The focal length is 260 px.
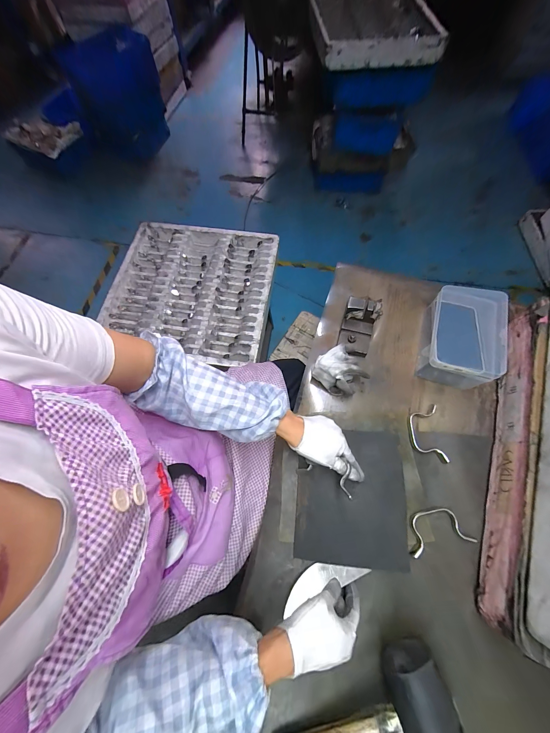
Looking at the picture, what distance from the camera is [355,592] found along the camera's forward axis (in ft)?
1.243

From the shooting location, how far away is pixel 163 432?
432 mm

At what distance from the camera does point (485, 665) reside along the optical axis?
35.5 centimetres

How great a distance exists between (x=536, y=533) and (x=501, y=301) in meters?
0.373

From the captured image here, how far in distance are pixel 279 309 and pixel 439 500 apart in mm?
1331

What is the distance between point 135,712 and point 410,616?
366 millimetres

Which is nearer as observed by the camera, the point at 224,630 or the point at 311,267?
the point at 224,630

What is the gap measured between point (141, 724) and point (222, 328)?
2.574 ft

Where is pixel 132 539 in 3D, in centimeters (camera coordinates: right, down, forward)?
(-12.6, 15.3, 22.7)

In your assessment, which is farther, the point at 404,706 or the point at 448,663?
the point at 448,663

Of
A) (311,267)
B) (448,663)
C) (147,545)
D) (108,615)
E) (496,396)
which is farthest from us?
(311,267)

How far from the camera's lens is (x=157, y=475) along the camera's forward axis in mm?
301

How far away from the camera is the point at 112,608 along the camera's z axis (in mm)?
207

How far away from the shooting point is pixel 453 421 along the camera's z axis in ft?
1.597

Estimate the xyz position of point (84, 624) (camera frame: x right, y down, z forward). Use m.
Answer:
(-0.139, 0.188, 0.187)

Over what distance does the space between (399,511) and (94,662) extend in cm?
40.5

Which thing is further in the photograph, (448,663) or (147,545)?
(448,663)

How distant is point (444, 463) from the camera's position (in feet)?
1.488

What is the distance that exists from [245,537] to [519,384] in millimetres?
556

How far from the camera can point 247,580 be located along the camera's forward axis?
0.411 metres

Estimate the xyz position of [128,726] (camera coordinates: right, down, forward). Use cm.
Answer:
(-15.1, 37.1, 26.4)

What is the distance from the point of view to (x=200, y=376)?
38.6cm

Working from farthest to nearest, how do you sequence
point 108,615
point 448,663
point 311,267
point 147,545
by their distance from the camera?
point 311,267
point 448,663
point 147,545
point 108,615
